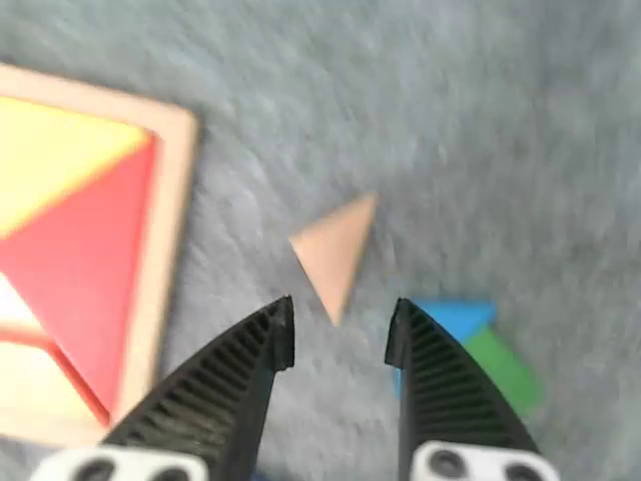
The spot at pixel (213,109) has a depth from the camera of 15.9 cm.
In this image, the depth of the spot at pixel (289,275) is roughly 16.6 cm.
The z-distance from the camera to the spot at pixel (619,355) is 17.2 cm.
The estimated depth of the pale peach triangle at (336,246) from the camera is 16.4 cm.
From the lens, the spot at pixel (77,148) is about 15.0 cm away.
